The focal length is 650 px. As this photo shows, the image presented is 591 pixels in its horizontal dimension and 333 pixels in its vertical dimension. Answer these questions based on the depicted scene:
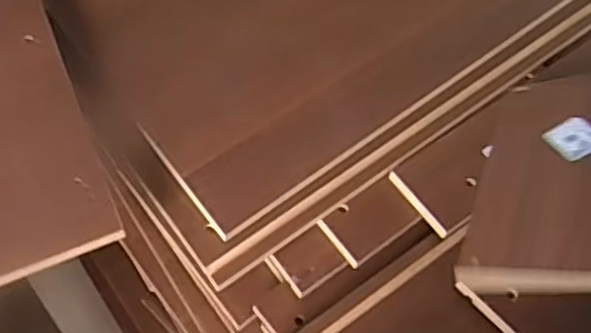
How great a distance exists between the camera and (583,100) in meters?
0.730

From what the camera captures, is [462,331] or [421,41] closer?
[462,331]

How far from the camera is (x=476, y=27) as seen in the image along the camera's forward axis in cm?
87.3

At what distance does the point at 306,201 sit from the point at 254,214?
6.8 centimetres

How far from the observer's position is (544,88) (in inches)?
30.55

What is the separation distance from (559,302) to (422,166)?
21.3cm

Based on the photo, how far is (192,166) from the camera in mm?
765

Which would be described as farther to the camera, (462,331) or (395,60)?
(395,60)

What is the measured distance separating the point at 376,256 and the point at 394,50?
0.263 meters

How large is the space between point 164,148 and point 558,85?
466 mm

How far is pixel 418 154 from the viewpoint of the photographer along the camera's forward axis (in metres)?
0.840

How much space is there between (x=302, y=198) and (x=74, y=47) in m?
0.397

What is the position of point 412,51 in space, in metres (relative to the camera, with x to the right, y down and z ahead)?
(0.150, -0.151, 0.848)

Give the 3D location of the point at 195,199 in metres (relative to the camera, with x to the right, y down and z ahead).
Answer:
(-0.118, 0.037, 0.767)

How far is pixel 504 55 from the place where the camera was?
0.877 metres

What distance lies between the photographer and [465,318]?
74.6cm

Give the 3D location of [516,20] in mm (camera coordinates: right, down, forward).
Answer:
(296, -197, 889)

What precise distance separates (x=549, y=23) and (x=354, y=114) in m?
0.313

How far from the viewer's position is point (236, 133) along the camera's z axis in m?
0.794

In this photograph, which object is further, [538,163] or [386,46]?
[386,46]

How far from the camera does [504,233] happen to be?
66.0 cm
